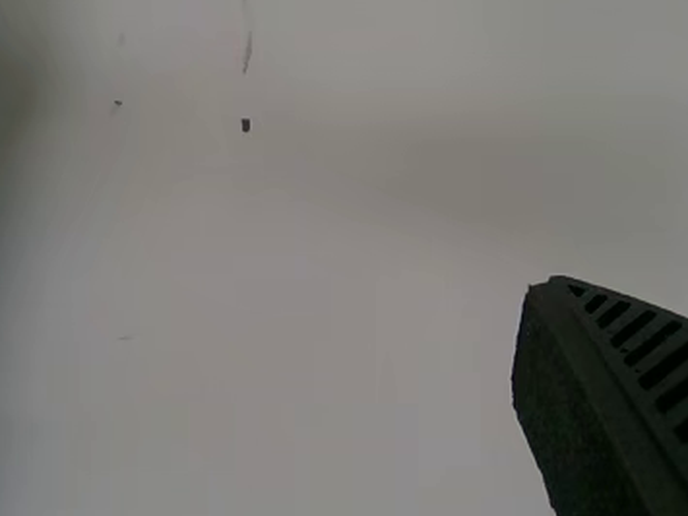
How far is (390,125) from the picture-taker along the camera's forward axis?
1.142 ft

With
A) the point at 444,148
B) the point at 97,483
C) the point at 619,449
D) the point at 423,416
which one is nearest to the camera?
the point at 619,449

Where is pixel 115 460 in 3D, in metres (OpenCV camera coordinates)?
(-0.091, 0.080, 0.296)

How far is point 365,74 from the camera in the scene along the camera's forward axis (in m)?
0.353

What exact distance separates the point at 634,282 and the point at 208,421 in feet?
0.644

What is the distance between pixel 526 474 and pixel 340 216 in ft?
0.434

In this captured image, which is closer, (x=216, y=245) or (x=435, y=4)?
(x=216, y=245)

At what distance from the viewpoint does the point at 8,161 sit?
32.0 centimetres

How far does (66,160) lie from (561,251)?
223 mm

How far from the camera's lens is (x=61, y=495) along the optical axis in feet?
0.952

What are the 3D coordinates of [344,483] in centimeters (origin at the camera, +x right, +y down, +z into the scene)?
(0.0, 9.0, 30.6)

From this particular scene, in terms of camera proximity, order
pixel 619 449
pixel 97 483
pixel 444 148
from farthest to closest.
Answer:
pixel 444 148 > pixel 97 483 > pixel 619 449

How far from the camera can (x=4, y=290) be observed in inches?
12.07

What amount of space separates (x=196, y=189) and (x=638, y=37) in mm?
229

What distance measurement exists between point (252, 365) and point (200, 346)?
2.3cm

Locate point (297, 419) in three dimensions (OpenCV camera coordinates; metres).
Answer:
(-0.019, 0.066, 0.310)

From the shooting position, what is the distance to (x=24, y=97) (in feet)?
1.078

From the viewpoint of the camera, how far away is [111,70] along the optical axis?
33.7 centimetres

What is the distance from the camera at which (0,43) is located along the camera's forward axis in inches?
13.14

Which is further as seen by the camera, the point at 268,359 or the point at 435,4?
the point at 435,4

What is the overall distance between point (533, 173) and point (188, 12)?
177mm

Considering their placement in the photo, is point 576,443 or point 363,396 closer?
point 576,443

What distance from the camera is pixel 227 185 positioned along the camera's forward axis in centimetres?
33.1
